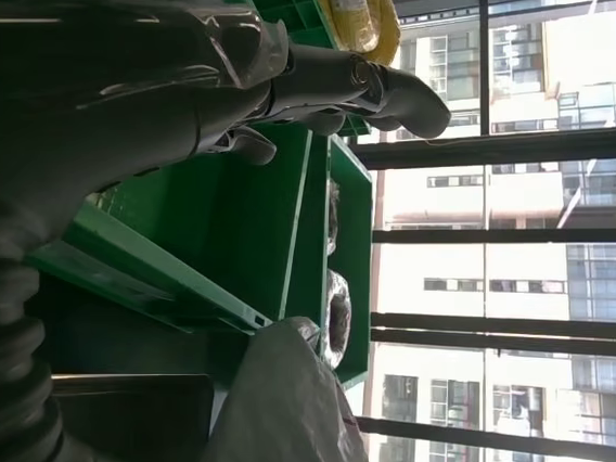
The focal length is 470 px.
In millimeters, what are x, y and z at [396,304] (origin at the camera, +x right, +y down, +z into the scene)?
(335, 277, 1754)

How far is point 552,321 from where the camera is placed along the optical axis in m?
1.516

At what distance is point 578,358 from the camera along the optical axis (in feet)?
4.796

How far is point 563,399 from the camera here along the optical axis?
4.735 feet

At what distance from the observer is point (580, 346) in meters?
1.459

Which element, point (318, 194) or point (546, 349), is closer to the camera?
point (318, 194)

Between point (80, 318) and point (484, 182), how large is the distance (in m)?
1.654

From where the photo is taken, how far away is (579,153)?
1.512 meters

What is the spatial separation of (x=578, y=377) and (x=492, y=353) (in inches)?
10.50

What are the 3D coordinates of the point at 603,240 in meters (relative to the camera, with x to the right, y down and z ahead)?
(0.982, 0.031, 1.508)

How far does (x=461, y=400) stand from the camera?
1.572 m

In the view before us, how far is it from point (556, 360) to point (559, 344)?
5.4 cm

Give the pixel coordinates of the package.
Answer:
(282,425)

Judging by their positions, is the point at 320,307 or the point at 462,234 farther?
the point at 462,234

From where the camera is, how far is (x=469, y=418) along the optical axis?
1543 millimetres

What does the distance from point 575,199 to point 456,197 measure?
1.342 ft

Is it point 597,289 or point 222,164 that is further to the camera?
point 597,289

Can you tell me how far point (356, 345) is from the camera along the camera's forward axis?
67.5 cm
